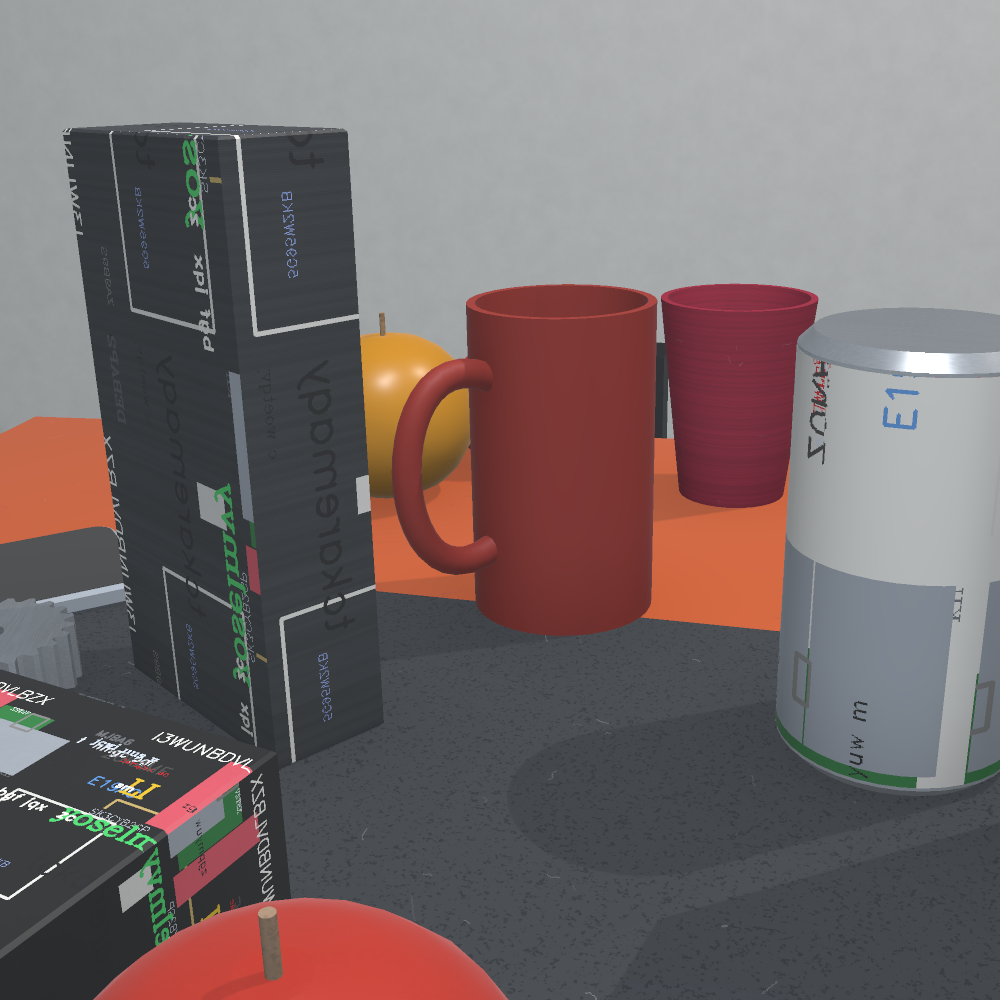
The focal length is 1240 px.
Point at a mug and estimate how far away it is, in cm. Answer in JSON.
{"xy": [547, 457], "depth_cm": 41.3}
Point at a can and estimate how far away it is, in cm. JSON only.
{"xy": [894, 551], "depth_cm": 31.1}
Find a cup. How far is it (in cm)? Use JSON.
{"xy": [733, 387], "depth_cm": 53.1}
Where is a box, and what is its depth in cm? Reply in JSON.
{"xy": [235, 419], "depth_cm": 32.3}
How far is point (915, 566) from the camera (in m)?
0.310
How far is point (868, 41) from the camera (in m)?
3.262
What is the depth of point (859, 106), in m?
3.319
